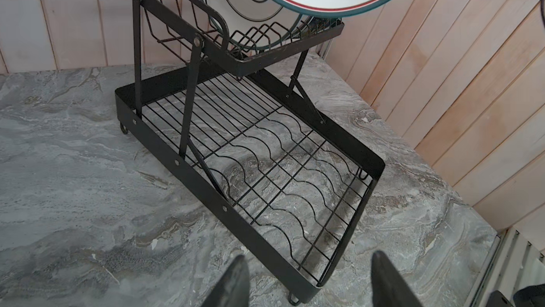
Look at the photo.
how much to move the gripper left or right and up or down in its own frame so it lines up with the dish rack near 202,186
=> 144 millimetres left, 151 millimetres down
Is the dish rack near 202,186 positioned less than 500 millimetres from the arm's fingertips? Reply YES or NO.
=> YES
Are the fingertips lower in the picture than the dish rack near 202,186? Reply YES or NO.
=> YES
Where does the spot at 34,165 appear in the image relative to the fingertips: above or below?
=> above
